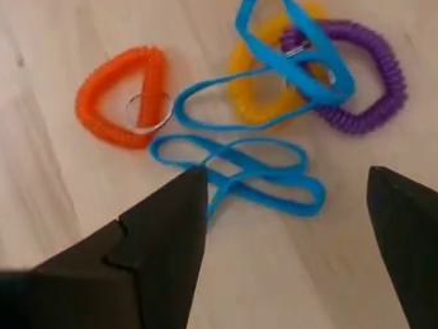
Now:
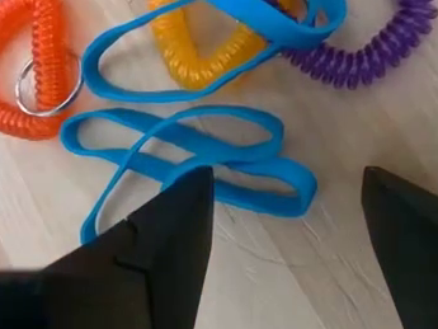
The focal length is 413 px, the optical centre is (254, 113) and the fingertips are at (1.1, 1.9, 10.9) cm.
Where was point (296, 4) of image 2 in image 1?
[327, 81]
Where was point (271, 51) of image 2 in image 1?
[309, 106]
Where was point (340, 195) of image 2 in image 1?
[340, 205]
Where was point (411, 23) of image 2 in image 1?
[393, 101]
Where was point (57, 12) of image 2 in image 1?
[161, 66]
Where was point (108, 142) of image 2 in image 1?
[181, 157]
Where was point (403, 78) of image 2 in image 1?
[383, 134]
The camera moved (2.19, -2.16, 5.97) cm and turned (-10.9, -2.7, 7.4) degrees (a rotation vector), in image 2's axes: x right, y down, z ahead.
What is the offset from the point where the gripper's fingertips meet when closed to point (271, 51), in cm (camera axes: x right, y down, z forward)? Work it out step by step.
Same point in image 1: (309, 106)
Lens distortion: small
Corrected for the turn = (309, 106) rotated by (10.9, 2.7, -7.4) degrees = (324, 17)
Parallax in x = 324 - 271 = 53 px
Pixels from centre = 324 - 254 = 70 px
Depth = (focal length · move right - pixels from centre · move ahead) / parallax = (413 · 2.19 - 70 · 5.97) / 53 = (904.47 - 417.9) / 53 = 486.57 / 53 = 9.2 cm
Right of the camera = (x - centre x) · depth / focal length = (271 - 254) · 9.2 / 413 = 0.4 cm
Down from the camera = (y - centre y) · depth / focal length = (51 - 113) · 9.2 / 413 = -1.4 cm
Offset = (right, down, depth) - fingertips = (0.4, -1.4, 9.2) - (1.1, 1.9, 10.9) = (-0.7, -3.3, -1.7) cm
Between the fingers? no
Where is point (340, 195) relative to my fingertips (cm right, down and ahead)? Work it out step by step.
Same point in image 1: (340, 205)
Lens distortion: small
Corrected for the turn = (340, 205) rotated by (10.9, 2.7, -7.4) degrees = (365, 113)
Parallax in y = 113 - 195 = -82 px
Pixels from centre = 113 - 113 = 0 px
Depth = (focal length · move down - pixels from centre · move ahead) / parallax = (413 · (-2.16) - 0 · 5.97) / (-82) = (-892.08 - 0) / (-82) = -892.08 / (-82) = 10.9 cm
Right of the camera = (x - centre x) · depth / focal length = (340 - 254) · 10.9 / 413 = 2.3 cm
Down from the camera = (y - centre y) · depth / focal length = (195 - 113) · 10.9 / 413 = 2.2 cm
Offset = (right, down, depth) - fingertips = (2.3, 2.2, 10.9) - (1.1, 1.9, 10.9) = (1.2, 0.3, 0.0) cm
Between the fingers? yes
